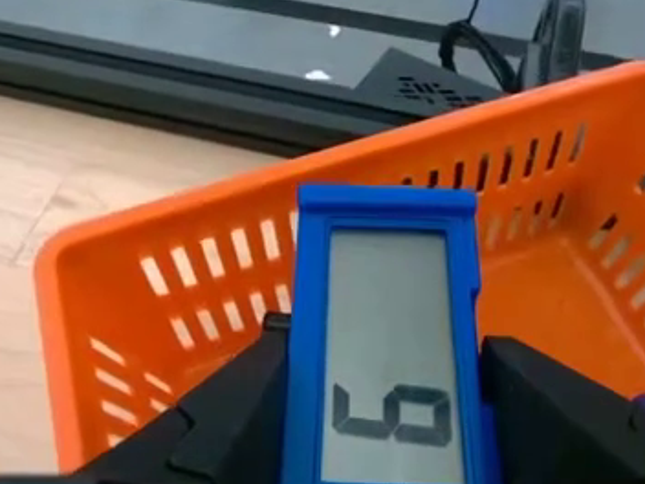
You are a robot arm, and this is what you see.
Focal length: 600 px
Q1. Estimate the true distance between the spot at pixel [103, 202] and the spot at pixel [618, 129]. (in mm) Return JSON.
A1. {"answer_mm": 159}

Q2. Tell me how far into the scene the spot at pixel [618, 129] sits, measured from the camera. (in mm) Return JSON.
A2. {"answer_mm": 155}

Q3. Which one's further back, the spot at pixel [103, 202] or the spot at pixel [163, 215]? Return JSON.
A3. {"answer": "spot at pixel [103, 202]"}

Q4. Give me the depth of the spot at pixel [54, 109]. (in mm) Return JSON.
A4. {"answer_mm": 226}

